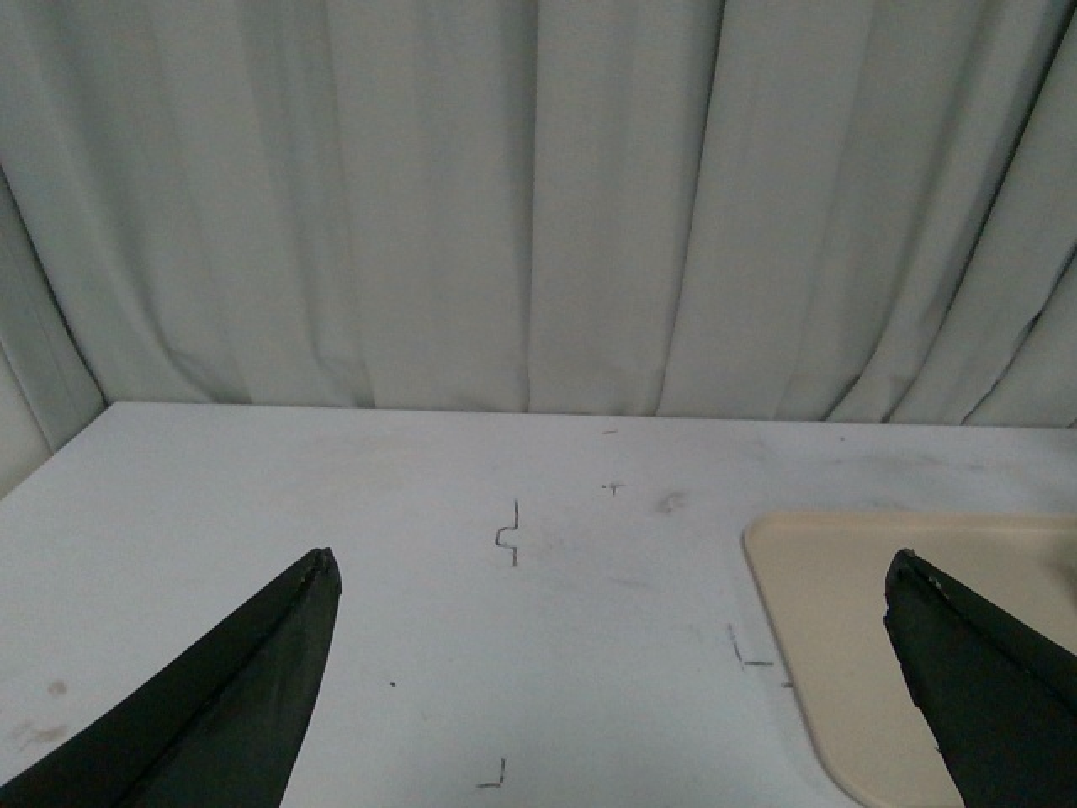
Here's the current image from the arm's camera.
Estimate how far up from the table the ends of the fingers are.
The fingertips are 25.3 centimetres off the table.

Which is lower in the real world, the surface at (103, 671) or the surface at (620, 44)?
The one that's lower is the surface at (103, 671).

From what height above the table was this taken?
The camera is 32.5 centimetres above the table.

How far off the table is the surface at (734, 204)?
Measured up from the table, the surface at (734, 204) is at 20.3 centimetres.

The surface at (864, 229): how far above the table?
Measured up from the table, the surface at (864, 229) is at 18.3 centimetres.

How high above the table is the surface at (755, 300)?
The surface at (755, 300) is 12.5 centimetres above the table.

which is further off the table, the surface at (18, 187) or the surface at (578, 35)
Of the surface at (18, 187) and the surface at (578, 35), the surface at (578, 35) is higher.

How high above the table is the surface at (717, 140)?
Measured up from the table, the surface at (717, 140) is at 24.6 centimetres.

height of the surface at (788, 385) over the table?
Relative to the table, the height of the surface at (788, 385) is 4.0 centimetres.

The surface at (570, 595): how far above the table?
Measured up from the table, the surface at (570, 595) is at 0.0 centimetres.

